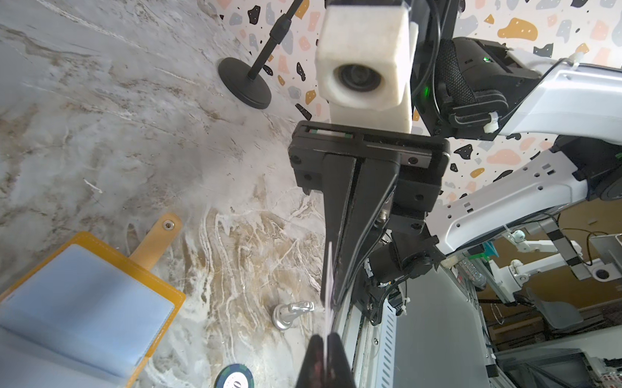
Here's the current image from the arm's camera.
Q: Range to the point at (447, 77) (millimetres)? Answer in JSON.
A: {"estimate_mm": 208}
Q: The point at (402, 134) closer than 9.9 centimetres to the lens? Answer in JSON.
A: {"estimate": false}
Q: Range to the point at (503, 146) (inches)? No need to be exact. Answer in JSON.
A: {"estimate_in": 25}
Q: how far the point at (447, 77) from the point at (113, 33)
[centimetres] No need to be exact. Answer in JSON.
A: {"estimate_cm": 44}
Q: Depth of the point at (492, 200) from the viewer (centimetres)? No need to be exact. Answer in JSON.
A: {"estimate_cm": 36}
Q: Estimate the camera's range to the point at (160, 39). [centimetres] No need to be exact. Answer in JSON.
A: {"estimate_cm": 45}
